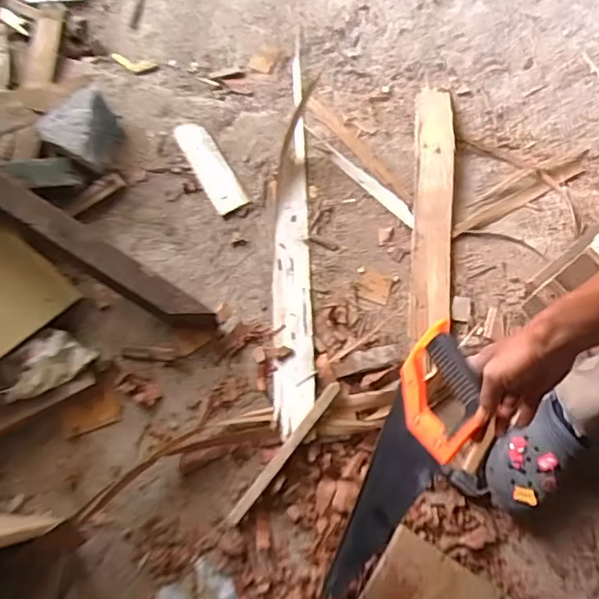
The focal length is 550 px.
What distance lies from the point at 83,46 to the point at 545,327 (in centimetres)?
103.9

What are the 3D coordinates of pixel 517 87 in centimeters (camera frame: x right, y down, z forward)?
(43.9, -42.6, 112.3)

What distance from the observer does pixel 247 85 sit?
42.83 inches

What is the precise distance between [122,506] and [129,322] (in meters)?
0.296

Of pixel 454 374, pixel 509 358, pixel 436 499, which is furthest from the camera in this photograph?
pixel 436 499

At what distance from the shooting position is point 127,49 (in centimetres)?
113.9

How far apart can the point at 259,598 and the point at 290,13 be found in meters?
1.082

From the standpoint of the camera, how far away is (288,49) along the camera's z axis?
1138 mm

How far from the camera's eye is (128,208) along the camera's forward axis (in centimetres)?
99.2

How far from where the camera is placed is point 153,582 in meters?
0.820

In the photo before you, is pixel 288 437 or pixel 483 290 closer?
pixel 288 437

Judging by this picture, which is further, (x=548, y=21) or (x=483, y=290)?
(x=548, y=21)

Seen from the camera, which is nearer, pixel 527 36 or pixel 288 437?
pixel 288 437

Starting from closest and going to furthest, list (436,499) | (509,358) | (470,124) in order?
1. (509,358)
2. (436,499)
3. (470,124)

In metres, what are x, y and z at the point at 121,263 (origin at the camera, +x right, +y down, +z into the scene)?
(-0.276, -0.056, 0.860)

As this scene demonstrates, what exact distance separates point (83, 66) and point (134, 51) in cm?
11.5

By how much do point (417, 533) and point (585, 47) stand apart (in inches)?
39.89

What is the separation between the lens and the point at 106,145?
986 millimetres

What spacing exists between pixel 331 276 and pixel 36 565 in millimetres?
634

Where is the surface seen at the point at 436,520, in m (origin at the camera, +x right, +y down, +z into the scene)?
(0.206, 0.333, 0.833)

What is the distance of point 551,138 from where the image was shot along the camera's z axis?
1083 millimetres

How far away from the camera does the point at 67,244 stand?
0.863 m

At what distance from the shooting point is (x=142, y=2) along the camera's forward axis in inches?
46.02
